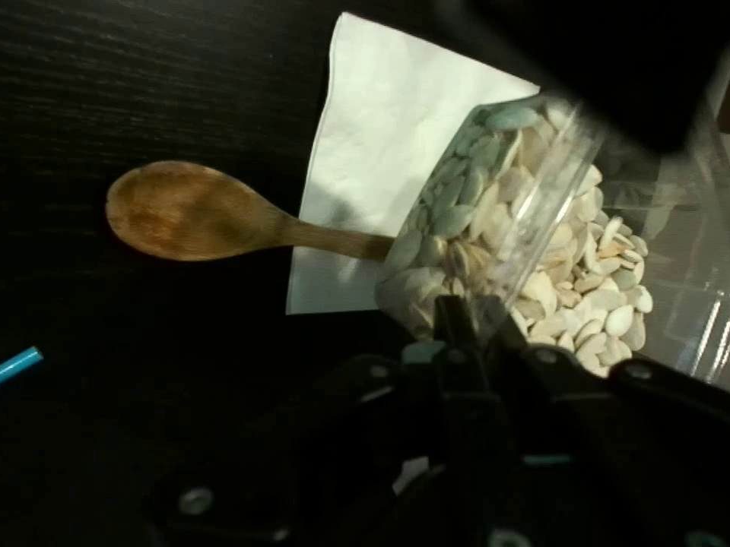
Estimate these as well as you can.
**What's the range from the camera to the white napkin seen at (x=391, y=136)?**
~335 mm.

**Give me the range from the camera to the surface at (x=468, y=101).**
~364 mm.

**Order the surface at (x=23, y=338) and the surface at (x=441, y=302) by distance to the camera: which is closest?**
The surface at (x=441, y=302).

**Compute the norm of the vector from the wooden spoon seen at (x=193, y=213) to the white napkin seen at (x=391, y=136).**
~129 mm.

